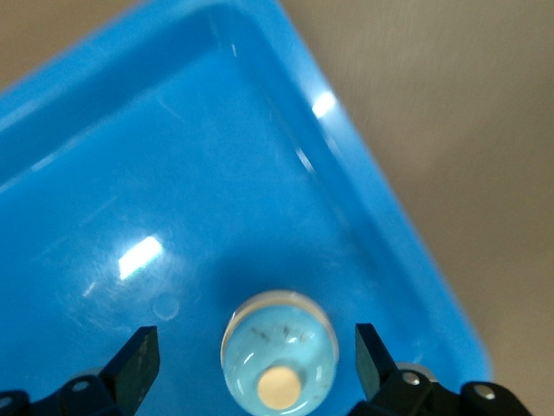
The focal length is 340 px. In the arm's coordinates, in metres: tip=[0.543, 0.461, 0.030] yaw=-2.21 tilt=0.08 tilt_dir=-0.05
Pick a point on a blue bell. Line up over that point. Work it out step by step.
Blue bell: pixel (279, 352)
Where the gripper would land: (256, 331)
Error right in the image ≈ 0.012 m
Error up in the image ≈ -0.007 m
Image right, in the arm's axes = (cos(yaw), sin(yaw)) = (cos(-2.21), sin(-2.21)) = (-0.597, -0.803)
Image up, in the arm's axes = (-sin(yaw), cos(yaw)) = (0.803, -0.597)
Move = error right * image right + error up * image up = 0.012 * (-0.597, -0.803) + (-0.007) * (0.803, -0.597) = (-0.013, -0.005) m
New position = tip + move = (0.543, 0.461) + (-0.013, -0.005) = (0.530, 0.456) m
Length of the move = sqrt((-0.013)^2 + (-0.005)^2) = 0.014 m
Lined up before moving (within 0.02 m)? 0.014 < 0.02, so yes
